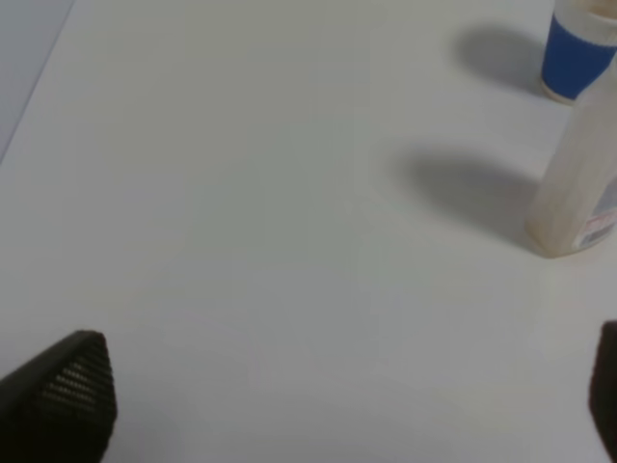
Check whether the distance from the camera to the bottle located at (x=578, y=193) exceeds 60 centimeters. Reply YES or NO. NO
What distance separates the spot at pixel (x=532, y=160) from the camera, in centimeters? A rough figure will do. 44 centimeters
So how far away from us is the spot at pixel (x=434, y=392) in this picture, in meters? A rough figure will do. 0.35 meters
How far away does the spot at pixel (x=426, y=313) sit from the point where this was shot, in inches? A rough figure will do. 15 inches
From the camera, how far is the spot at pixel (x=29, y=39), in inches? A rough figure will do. 20 inches
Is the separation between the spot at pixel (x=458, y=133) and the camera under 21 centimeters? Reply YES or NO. NO
